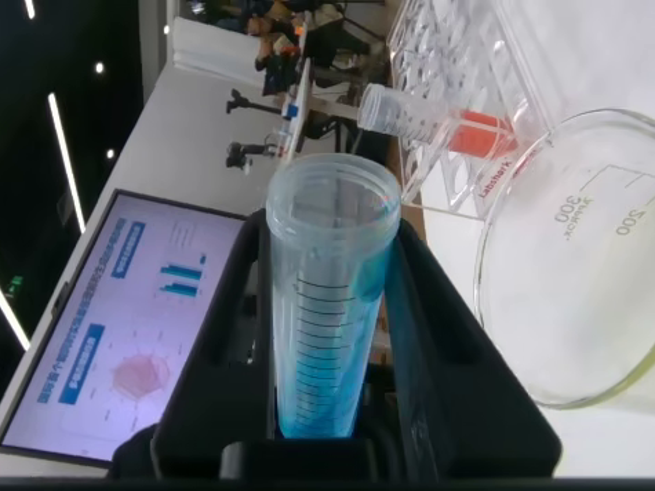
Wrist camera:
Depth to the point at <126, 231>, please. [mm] Around 3119 mm.
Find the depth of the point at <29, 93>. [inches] Looks like 153.8 in.
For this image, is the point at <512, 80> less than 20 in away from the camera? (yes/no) yes
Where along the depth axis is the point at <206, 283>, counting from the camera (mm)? Depth: 2995 mm.
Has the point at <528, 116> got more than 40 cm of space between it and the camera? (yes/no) no
